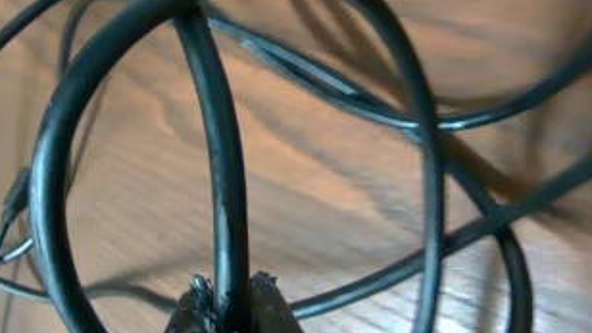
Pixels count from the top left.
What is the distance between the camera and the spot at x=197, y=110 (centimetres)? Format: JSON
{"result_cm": 22.1}

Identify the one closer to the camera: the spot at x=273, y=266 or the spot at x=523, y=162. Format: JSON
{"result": "spot at x=523, y=162"}

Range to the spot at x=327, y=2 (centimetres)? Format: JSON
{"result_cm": 18.9}

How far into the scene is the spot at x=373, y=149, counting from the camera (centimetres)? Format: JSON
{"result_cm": 17.9}

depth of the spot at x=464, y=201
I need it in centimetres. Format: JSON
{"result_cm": 16.4}

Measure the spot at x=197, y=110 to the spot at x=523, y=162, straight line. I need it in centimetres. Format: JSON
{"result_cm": 11.2}

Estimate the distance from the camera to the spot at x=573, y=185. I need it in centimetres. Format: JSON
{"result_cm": 14.9}

